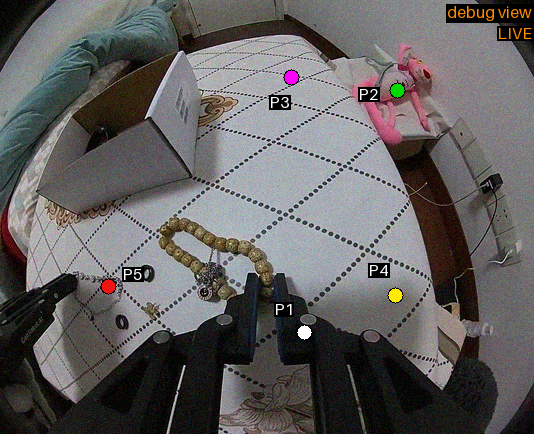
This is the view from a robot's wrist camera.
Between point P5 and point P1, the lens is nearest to point P1.
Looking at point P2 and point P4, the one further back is point P2.
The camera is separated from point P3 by 196 mm.
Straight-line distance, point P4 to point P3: 245 mm.
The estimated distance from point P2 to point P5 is 793 mm.
